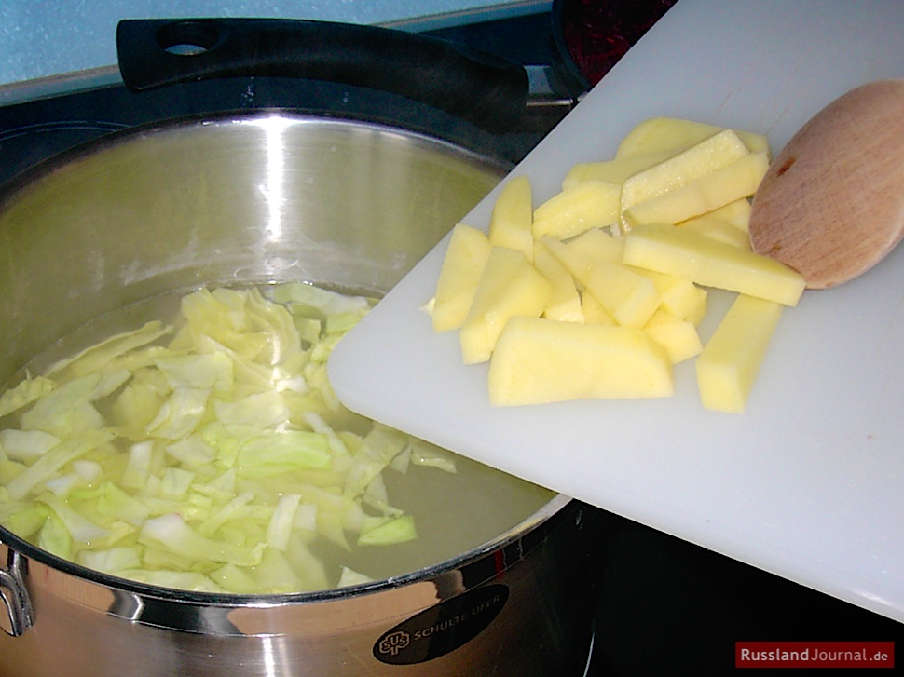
**Question:** Quick one: depth of the black pot handle at (x=326, y=60)? Tell me briefly.
**Answer:** The depth is 0.616 m.

**Question:** Tell me how far into the scene the pot logo sits, measured from the camera. Tell me briefly.
**Answer:** Approximately 0.453 m.

**Question:** How long is the pot logo physically? Tell me briefly.
**Answer:** 0.045 m, roughly.

